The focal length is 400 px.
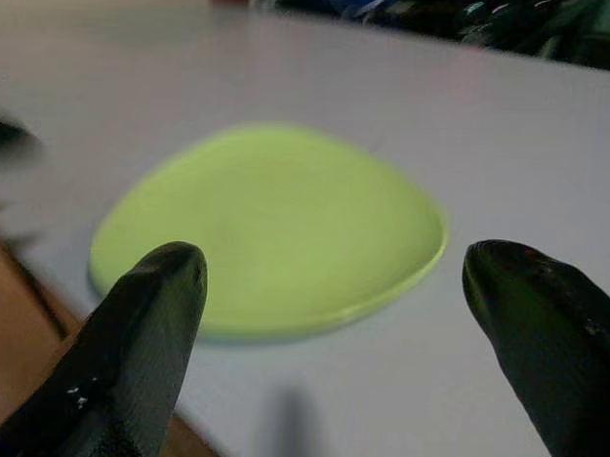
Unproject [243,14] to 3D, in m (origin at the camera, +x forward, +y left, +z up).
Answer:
(0.883, 0.139, 0.484)

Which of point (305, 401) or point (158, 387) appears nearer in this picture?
point (158, 387)

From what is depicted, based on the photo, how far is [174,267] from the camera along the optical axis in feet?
0.275

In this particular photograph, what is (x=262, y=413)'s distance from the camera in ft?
0.580

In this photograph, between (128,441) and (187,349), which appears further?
(187,349)

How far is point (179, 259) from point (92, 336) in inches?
1.09

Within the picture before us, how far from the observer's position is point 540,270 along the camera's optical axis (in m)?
0.077

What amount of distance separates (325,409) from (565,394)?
12.6 cm

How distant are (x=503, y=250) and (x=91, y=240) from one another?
252 millimetres

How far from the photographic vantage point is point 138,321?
6.7 cm

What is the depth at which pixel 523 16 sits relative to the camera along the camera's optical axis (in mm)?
866

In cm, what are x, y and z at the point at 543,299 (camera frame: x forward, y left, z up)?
(7.2, -4.4, -1.3)

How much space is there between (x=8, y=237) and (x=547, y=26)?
108.8cm

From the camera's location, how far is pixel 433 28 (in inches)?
35.26

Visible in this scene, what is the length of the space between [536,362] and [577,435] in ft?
0.042

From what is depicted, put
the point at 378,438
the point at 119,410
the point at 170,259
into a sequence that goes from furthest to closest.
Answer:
1. the point at 378,438
2. the point at 170,259
3. the point at 119,410

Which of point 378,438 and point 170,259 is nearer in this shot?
point 170,259

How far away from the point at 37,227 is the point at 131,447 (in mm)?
262

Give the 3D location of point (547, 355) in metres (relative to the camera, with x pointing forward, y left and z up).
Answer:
(0.072, -0.044, -0.023)

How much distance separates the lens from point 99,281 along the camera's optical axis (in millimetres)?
230

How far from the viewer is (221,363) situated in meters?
0.195

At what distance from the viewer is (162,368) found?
75 millimetres

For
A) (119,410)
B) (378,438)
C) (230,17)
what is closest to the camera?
(119,410)
